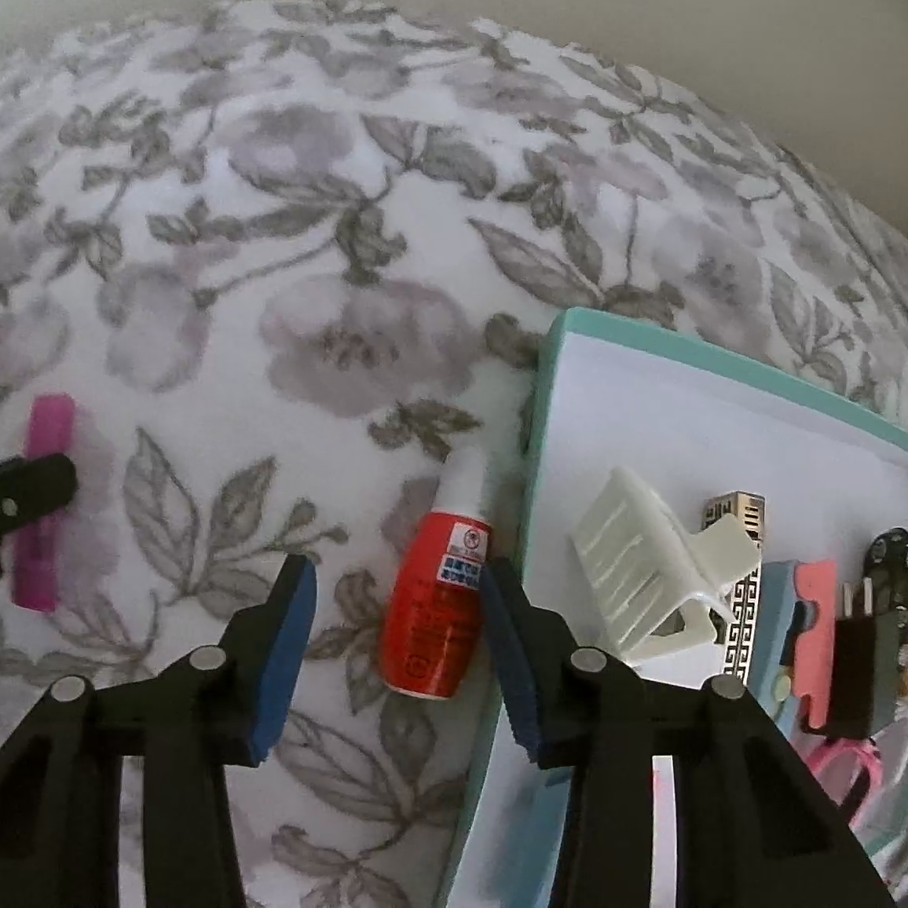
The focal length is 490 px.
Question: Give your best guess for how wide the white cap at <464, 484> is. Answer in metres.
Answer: 0.015

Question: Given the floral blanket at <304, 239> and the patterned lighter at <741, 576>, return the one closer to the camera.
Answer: patterned lighter

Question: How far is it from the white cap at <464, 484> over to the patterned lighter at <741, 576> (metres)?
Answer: 0.092

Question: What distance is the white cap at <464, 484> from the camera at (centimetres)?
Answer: 14.1

